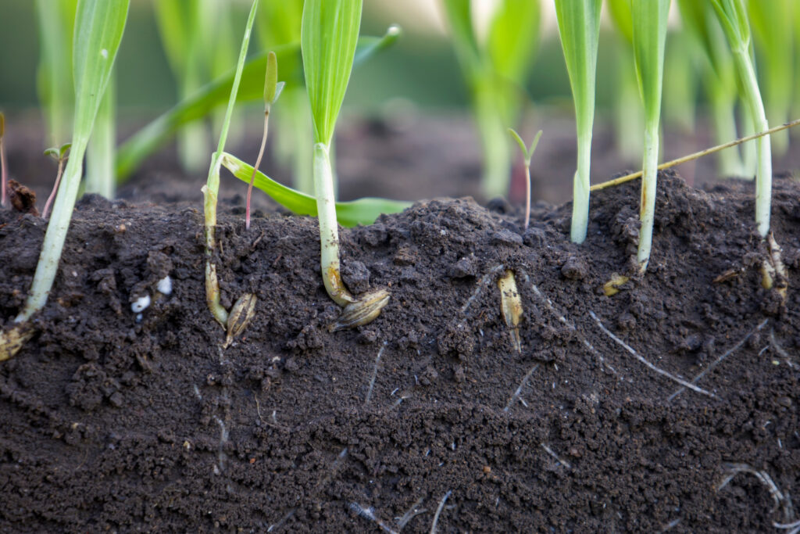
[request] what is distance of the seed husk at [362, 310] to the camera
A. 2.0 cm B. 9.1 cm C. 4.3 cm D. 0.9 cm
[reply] B
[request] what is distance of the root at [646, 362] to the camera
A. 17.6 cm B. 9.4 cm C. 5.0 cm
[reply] B
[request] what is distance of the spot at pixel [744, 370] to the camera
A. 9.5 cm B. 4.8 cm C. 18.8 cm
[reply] A
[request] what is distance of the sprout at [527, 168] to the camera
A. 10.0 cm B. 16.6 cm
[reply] A
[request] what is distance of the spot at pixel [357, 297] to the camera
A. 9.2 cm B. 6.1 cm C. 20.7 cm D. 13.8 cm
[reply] A
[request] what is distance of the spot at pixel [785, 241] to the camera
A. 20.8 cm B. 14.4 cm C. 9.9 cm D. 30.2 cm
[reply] C
